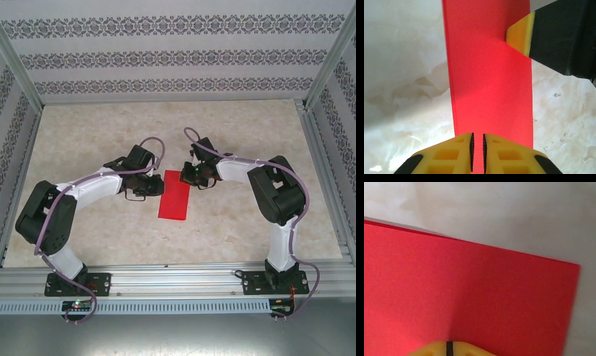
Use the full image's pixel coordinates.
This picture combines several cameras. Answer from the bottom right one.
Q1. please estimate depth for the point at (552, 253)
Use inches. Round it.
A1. 3in

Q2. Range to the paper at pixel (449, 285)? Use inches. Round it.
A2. 4in

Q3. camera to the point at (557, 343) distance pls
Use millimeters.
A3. 77mm

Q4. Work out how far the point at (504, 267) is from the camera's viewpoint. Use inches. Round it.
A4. 3in

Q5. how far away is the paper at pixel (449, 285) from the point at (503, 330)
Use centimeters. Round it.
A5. 2cm

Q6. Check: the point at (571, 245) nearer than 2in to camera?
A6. no

